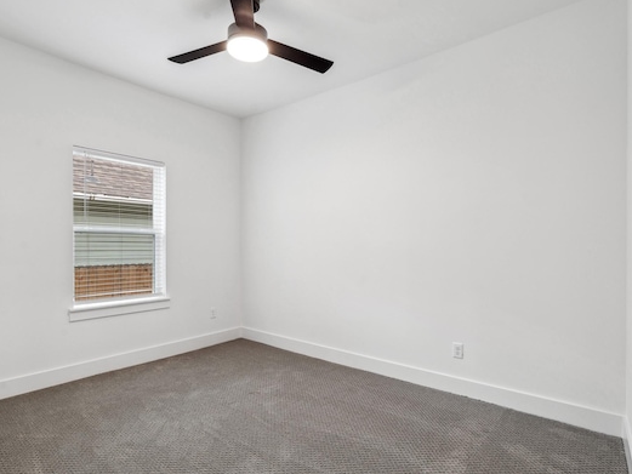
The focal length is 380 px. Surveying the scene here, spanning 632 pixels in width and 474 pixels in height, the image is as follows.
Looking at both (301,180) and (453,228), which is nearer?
(453,228)

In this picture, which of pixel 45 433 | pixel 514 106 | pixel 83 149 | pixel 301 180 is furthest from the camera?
pixel 301 180

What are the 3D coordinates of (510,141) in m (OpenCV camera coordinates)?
(1.42, -0.70, 2.83)

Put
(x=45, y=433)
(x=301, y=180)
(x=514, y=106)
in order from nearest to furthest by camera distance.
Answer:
1. (x=45, y=433)
2. (x=514, y=106)
3. (x=301, y=180)

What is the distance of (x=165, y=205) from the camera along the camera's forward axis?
400 centimetres

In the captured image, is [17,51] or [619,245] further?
[17,51]

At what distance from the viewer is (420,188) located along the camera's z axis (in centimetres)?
329

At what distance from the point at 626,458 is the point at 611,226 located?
1342mm

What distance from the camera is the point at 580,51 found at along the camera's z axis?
8.39 feet

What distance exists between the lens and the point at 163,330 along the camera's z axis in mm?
3945

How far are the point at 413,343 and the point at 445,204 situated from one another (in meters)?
1.23

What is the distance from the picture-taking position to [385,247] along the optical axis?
3.50 m

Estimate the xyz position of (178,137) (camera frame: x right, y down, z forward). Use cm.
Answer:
(-151, -109, 413)

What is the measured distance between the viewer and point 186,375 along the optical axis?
3.41 m

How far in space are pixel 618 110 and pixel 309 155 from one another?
8.47ft

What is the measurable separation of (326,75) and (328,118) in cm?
47

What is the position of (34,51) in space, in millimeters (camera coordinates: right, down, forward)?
(-2299, -1512, 3057)

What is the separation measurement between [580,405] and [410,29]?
286 cm

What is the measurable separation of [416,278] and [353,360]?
3.53 ft

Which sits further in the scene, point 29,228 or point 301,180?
point 301,180

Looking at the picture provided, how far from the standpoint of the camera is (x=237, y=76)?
3.58 m

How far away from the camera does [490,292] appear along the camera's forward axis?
9.51 feet

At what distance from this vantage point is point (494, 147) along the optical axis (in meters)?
2.90
